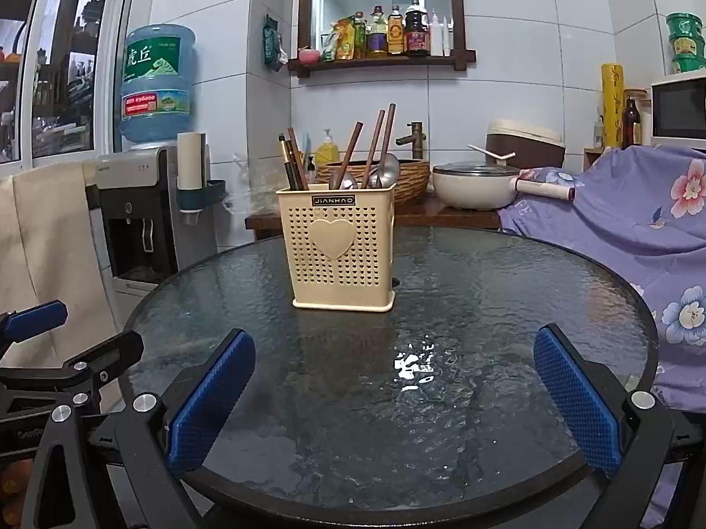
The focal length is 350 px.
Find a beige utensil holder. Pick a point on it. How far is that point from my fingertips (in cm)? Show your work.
Where the fingertips would meet: at (398, 326), depth ≈ 12.9 cm
Beige utensil holder: at (337, 234), depth ≈ 41.0 cm
Ahead = object depth − fingertip depth = 41.0 − 12.9 = 28.1 cm
Right of the fingertips ≈ -6.9 cm
Down from the fingertips ≈ -3.1 cm
Distance = √(ahead² + right² + down²) = √(28.1² + (-6.9)² + (-3.1)²) = 29.1 cm
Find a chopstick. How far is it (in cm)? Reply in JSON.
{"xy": [366, 178], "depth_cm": 45.2}
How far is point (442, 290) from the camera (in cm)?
49.5
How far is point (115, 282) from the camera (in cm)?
89.4
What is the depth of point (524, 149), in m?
1.13
